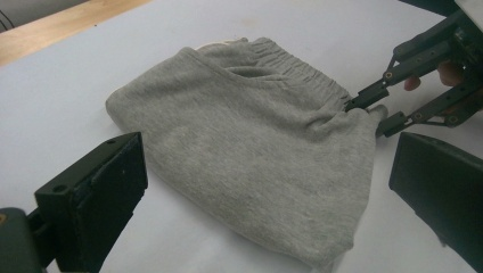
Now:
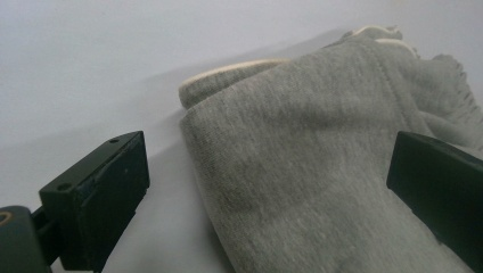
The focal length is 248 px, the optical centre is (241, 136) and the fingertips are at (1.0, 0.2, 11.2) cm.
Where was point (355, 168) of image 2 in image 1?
[206, 106]
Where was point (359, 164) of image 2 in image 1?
[209, 103]
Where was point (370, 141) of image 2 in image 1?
[210, 91]
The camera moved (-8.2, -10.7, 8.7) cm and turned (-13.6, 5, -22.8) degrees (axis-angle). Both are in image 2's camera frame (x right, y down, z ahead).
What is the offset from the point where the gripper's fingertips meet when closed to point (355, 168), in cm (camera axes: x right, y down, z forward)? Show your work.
Same point in image 1: (206, 106)
Lens distortion: small
Without the rotation = (206, 106) rotated by (13.6, -5, 22.8) degrees = (209, 27)
Disparity in x = 209 - 355 = -146 px
Pixels from centre = 209 - 241 = -32 px
Depth = (focal length * move right - pixels from centre * move ahead) / disparity = (248 * (-8.2) - (-32) * 8.7) / (-146) = (-2033.6 - (-278.4)) / (-146) = -1755.2 / (-146) = 12.0 cm
Right of the camera = (x - centre x) * depth / focal length = (355 - 241) * 12.0 / 248 = 5.5 cm
Down from the camera = (y - centre y) * depth / focal length = (168 - 136) * 12.0 / 248 = 1.5 cm
From the fingertips = (right, down, depth) - fingertips = (5.5, 1.5, 12.0) - (1.0, 0.2, 11.2) = (4.5, 1.3, 0.8) cm
Between the fingers? maybe
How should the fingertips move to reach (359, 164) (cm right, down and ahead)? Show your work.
Same point in image 1: (209, 103)
Lens distortion: small
Without the rotation = (209, 103) rotated by (13.6, -5, 22.8) degrees = (213, 25)
Disparity in x = 213 - 359 = -146 px
Pixels from centre = 213 - 241 = -28 px
Depth = (focal length * move right - pixels from centre * move ahead) / disparity = (248 * (-8.2) - (-28) * 8.7) / (-146) = (-2033.6 - (-243.6)) / (-146) = -1790 / (-146) = 12.3 cm
Right of the camera = (x - centre x) * depth / focal length = (359 - 241) * 12.3 / 248 = 5.9 cm
Down from the camera = (y - centre y) * depth / focal length = (164 - 136) * 12.3 / 248 = 1.4 cm
From the fingertips = (right, down, depth) - fingertips = (5.9, 1.4, 12.3) - (1.0, 0.2, 11.2) = (4.9, 1.2, 1.1) cm
Between the fingers? maybe
